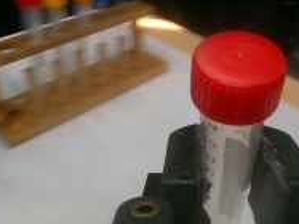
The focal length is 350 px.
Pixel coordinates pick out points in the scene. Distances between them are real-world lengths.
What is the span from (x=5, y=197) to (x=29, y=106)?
124 millimetres

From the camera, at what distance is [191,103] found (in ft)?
1.480

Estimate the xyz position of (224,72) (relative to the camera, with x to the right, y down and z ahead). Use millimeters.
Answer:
(13, -7, 61)

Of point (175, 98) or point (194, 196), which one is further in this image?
point (175, 98)

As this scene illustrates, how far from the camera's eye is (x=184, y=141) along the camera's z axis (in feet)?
0.291

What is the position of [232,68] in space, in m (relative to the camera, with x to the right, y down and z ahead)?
(0.015, -0.008, 0.062)

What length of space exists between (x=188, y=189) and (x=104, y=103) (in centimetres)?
38.5

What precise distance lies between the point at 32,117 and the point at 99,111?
0.252 ft

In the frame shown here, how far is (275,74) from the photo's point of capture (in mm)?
61

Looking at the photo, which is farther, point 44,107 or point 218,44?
point 44,107

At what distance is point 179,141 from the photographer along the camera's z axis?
0.089 m

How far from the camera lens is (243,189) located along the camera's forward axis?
0.291ft

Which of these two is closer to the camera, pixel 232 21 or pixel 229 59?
pixel 229 59

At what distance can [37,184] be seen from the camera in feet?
1.136

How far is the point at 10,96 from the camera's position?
1.523ft

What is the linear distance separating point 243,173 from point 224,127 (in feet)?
0.070

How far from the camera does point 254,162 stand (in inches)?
3.30
